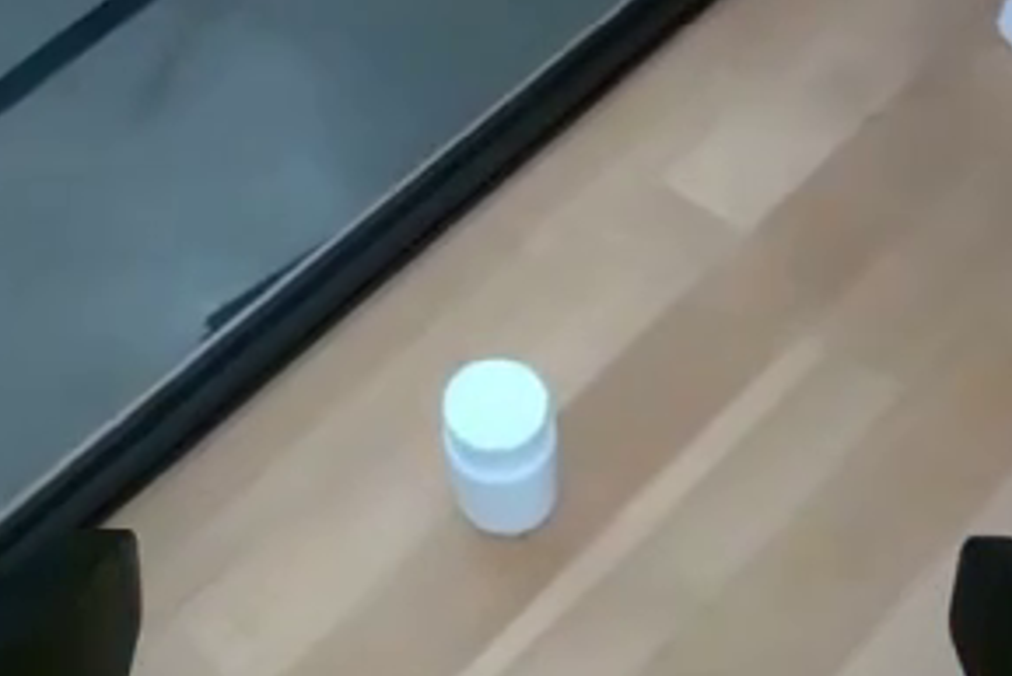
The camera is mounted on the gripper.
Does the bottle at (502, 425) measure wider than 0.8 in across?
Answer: Yes
